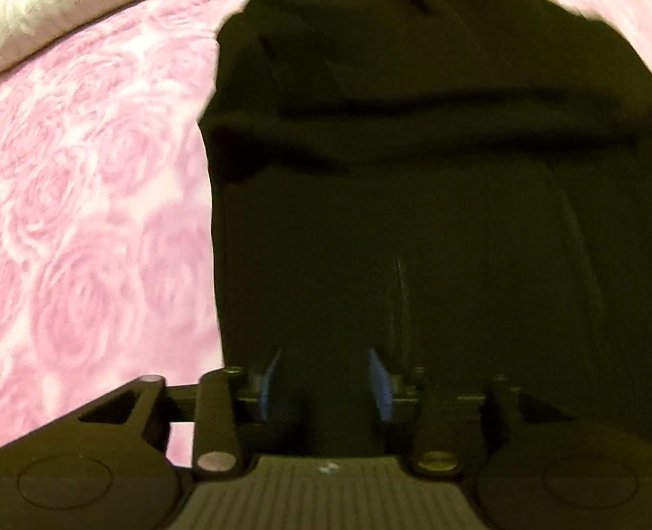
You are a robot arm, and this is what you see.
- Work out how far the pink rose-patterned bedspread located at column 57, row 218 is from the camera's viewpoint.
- 0.276 metres
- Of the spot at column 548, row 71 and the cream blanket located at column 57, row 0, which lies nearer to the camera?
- the spot at column 548, row 71
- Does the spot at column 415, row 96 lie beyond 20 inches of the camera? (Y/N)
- N
